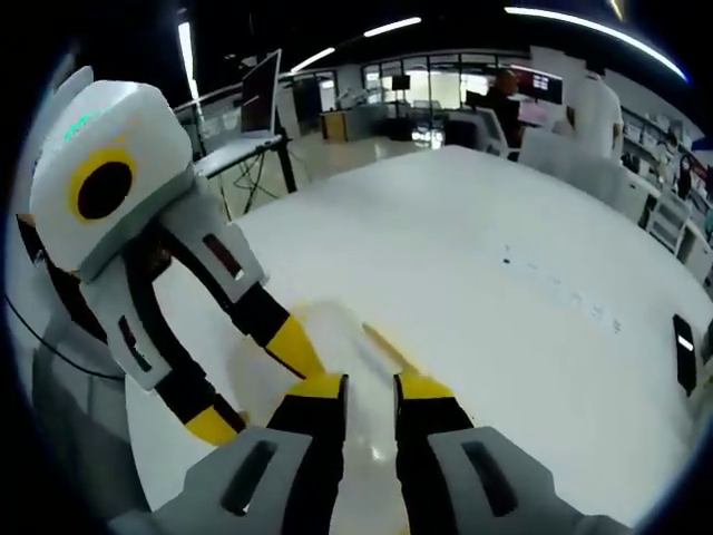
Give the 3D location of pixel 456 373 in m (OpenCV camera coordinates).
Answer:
(0.084, 0.096, 0.195)

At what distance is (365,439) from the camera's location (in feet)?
0.525

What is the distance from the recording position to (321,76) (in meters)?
4.097

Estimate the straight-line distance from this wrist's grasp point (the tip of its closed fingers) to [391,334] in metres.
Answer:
0.111

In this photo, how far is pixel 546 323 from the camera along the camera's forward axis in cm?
21.4

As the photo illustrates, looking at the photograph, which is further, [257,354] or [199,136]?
[199,136]

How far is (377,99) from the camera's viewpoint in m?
4.320

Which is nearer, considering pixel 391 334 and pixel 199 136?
pixel 391 334

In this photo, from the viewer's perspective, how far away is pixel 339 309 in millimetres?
270

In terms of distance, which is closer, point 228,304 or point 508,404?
point 228,304

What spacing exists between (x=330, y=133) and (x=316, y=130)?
0.521 meters

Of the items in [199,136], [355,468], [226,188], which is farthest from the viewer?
[199,136]

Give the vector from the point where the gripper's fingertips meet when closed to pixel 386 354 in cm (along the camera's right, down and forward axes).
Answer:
(0.8, 2.7, 9.3)

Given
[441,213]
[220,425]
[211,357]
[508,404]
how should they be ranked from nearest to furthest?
[220,425] < [508,404] < [211,357] < [441,213]

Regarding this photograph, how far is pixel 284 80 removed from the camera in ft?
12.900

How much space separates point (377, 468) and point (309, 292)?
219mm

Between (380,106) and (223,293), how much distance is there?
5444 mm

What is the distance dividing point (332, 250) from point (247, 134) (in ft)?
1.858

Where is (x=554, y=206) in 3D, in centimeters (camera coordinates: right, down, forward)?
(45.2, -15.5, 41.9)

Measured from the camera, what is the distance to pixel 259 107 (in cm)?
48.4

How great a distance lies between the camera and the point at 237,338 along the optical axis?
24.8 cm

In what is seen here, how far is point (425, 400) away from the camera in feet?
0.274

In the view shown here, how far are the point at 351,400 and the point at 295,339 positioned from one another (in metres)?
0.121

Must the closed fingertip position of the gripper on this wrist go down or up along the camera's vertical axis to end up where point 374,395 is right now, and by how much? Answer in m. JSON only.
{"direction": "down", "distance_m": 0.056}

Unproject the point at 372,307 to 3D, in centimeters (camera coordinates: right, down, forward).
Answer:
(0.8, 4.1, 26.7)

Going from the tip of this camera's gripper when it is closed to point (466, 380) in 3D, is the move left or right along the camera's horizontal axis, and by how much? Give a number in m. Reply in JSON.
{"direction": "right", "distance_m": 0.082}

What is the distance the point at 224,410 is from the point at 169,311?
333 millimetres
